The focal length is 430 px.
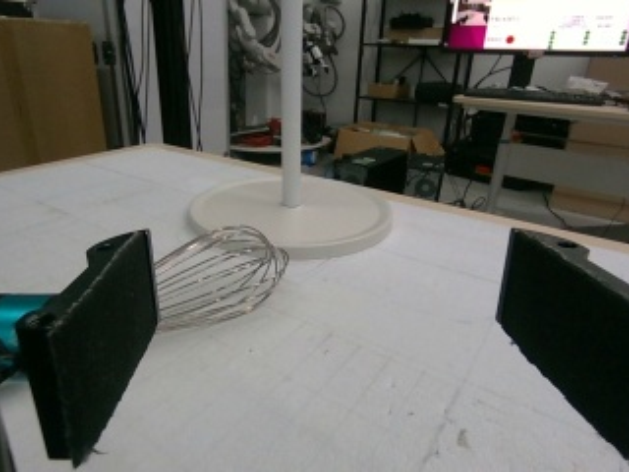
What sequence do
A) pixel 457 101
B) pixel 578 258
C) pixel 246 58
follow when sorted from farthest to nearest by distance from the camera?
pixel 246 58
pixel 457 101
pixel 578 258

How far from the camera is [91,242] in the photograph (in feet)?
1.186

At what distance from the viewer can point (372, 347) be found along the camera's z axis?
0.253m

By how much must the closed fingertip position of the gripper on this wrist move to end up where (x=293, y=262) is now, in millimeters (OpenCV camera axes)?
(-17, 13, 231)

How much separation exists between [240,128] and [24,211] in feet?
9.407

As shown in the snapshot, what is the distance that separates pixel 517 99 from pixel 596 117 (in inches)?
9.33

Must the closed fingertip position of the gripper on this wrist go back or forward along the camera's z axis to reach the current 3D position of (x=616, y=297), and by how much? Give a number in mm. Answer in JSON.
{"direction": "back", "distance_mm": 41}

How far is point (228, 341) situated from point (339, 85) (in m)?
3.485

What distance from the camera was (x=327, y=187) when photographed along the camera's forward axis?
48.0cm

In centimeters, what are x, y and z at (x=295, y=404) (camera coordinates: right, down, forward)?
(-1.0, 8.3, 21.1)

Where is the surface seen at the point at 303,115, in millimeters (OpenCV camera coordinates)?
(-96, -993, 3511)

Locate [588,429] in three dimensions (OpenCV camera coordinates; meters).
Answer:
(0.126, 0.089, 0.206)

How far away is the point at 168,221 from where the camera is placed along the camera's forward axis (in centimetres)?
41.3

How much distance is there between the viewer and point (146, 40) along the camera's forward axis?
146.2 centimetres

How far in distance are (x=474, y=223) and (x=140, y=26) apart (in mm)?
1459

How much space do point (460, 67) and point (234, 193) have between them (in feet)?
9.362

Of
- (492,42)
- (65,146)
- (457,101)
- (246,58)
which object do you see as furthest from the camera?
(246,58)

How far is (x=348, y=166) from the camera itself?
1804 millimetres

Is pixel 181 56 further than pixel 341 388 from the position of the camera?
Yes

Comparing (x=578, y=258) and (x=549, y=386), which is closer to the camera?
(x=578, y=258)

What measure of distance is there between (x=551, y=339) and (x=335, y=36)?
135.70 inches

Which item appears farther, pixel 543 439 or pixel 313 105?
pixel 313 105

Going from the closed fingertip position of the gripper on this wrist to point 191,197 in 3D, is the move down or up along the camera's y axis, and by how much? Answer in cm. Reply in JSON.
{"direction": "up", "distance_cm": 5.2}

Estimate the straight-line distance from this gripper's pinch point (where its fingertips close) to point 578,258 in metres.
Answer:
0.057

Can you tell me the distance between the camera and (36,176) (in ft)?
1.736

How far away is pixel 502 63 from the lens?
9.101 ft

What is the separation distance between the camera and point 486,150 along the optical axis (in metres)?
2.568
